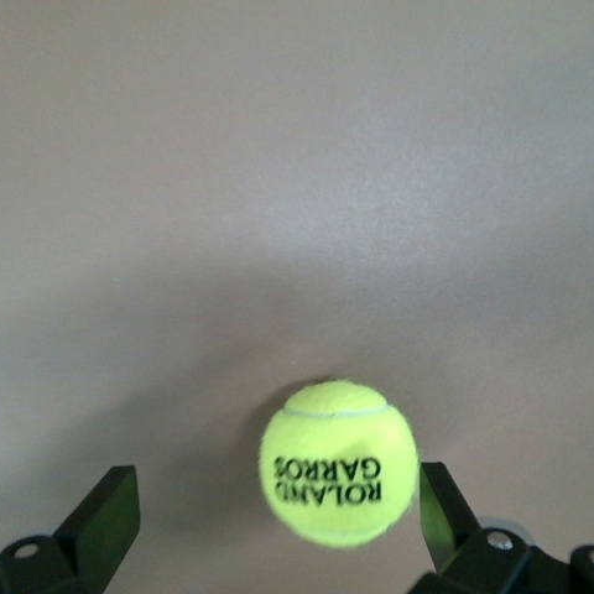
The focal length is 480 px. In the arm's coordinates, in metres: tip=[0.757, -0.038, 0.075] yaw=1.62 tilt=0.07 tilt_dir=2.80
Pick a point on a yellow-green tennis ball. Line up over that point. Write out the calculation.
Yellow-green tennis ball: pixel (337, 454)
Where the gripper would land: (282, 435)
Error right in the image ≈ 0.022 m
Error up in the image ≈ -0.005 m
Image right, in the arm's axes = (cos(yaw), sin(yaw)) = (cos(1.62), sin(1.62)) = (-0.049, 0.999)
Image up, in the arm's axes = (-sin(yaw), cos(yaw)) = (-0.999, -0.049)
Move = error right × image right + error up × image up = 0.022 × (-0.049, 0.999) + (-0.005) × (-0.999, -0.049) = (0.004, 0.022) m
Goal = tip + move = (0.757, -0.038) + (0.004, 0.022) = (0.761, -0.016) m
Length of the move = √(0.004² + 0.022²) = 0.022 m
Lined up to begin with (within 0.02 m)? 0.022 ≥ 0.02, so no
